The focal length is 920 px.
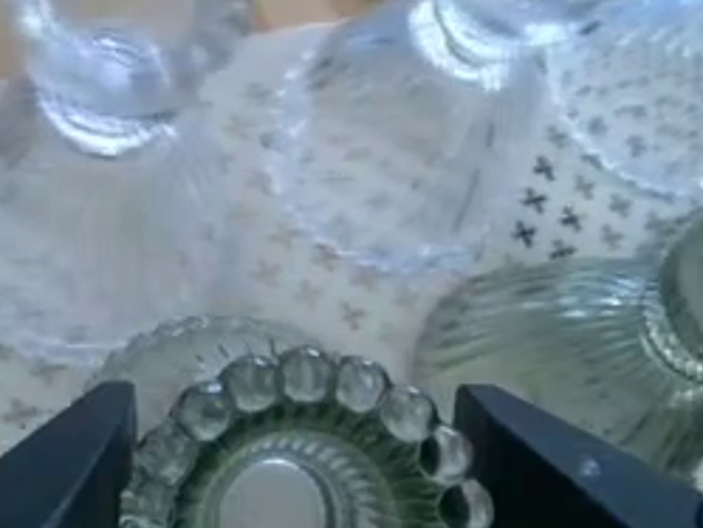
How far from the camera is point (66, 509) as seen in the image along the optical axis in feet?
0.231

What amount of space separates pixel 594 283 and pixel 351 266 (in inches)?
2.20

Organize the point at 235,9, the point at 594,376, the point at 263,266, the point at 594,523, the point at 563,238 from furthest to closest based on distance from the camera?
the point at 563,238 → the point at 263,266 → the point at 594,376 → the point at 235,9 → the point at 594,523

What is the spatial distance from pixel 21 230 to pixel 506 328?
111 millimetres

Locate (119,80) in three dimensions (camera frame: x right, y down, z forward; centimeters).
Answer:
(-3.6, -2.9, 13.9)

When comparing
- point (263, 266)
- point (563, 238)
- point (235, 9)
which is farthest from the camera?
point (563, 238)

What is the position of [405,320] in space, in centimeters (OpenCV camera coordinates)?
(1.2, 1.3, 22.3)

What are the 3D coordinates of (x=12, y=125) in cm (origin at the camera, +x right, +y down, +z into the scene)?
(-8.1, -3.3, 21.1)

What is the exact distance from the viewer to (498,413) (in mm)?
96

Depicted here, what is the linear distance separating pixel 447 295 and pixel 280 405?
0.459ft

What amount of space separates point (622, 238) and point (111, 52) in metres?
0.161

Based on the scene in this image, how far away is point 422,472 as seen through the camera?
3.70 inches

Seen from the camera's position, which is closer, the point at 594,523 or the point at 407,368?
the point at 594,523

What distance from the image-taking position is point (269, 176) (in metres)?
0.227

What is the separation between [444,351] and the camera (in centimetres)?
21.8

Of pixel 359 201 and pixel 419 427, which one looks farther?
pixel 359 201

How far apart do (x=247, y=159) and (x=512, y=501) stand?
0.151 meters

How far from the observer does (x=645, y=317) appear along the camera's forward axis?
0.183 metres

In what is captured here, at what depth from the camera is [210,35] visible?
139mm

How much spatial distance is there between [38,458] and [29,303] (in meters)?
0.123

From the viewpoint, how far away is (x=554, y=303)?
0.203 metres

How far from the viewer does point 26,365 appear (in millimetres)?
189

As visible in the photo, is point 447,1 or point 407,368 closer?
point 447,1
